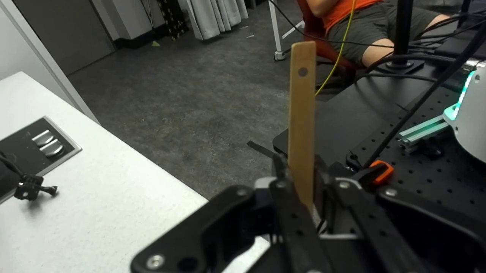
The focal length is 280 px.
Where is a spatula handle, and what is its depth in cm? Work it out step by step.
Position in the image: (302, 114)
Opposite edges: (288, 126), (314, 127)
Apparent span = √((314 − 288)² + (127 − 126)²) = 26 px
Actual span ≈ 1.3 cm
Distance from the camera = focal length × actual span / apparent span = 280 × 1.3 / 26 = 14.0 cm
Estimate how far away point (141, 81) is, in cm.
333.4
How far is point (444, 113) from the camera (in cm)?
42.3
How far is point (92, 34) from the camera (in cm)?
420.5
